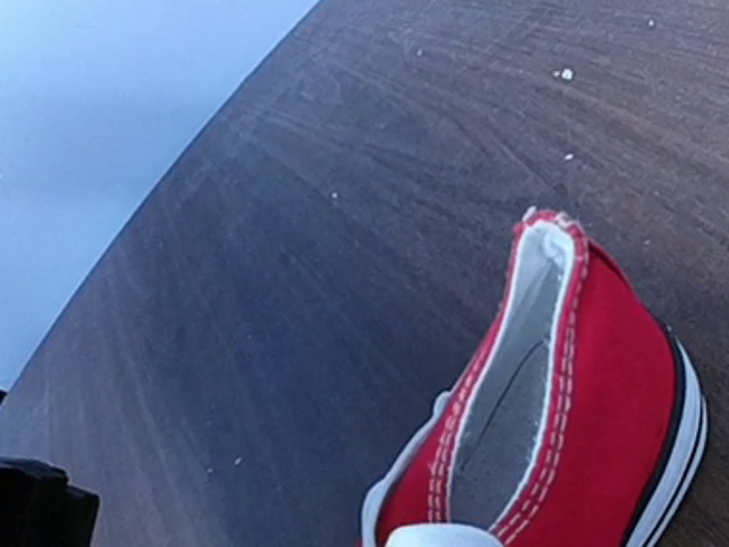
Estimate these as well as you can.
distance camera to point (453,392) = 0.164 metres
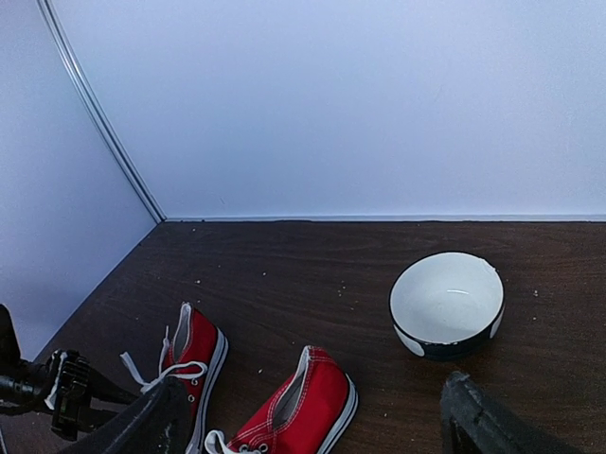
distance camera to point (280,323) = 0.408 metres
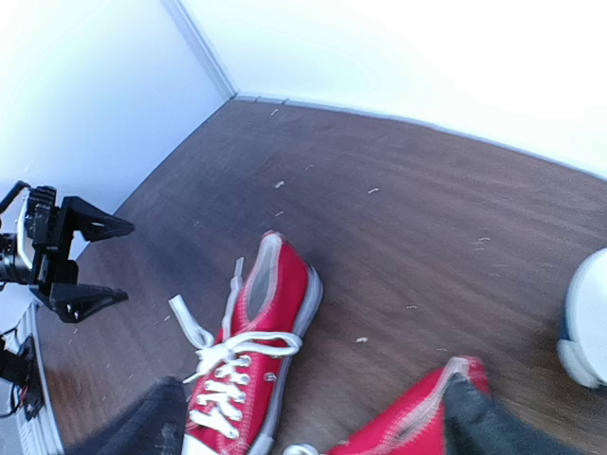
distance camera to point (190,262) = 0.424 metres
